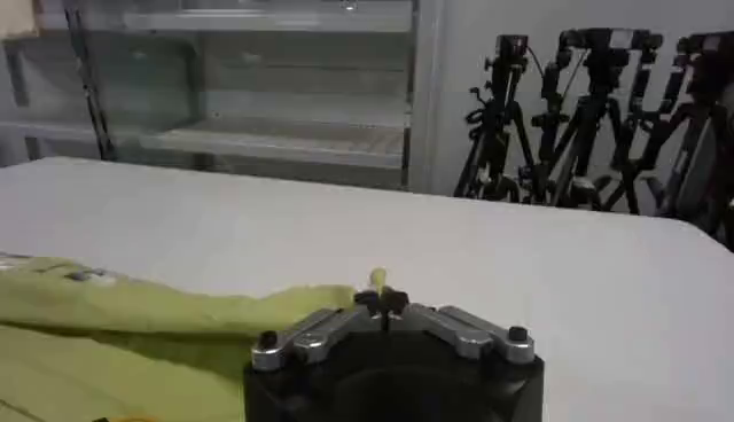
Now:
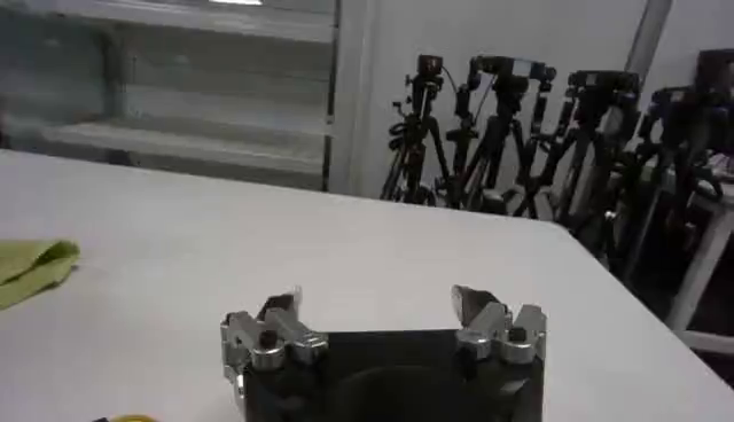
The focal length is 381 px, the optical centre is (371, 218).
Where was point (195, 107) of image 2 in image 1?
[270, 106]
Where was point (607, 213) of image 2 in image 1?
[732, 202]
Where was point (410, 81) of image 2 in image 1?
[489, 65]
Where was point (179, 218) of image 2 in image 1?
[275, 227]
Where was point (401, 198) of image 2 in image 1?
[481, 191]
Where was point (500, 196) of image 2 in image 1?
[592, 184]
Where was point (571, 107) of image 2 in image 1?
[681, 78]
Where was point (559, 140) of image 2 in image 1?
[664, 117]
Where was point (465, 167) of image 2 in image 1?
[552, 155]
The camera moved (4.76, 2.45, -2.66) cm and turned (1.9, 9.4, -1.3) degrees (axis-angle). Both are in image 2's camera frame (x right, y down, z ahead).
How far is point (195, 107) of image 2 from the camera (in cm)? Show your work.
In image 1: (270, 106)
Lens distortion: small
Corrected for the turn = (270, 106) rotated by (-1.9, -9.4, 1.3) degrees = (203, 110)
Shift in x = 203 - 195 = 8 px, too small to triangulate
Depth by eye ≈ 143.7 cm
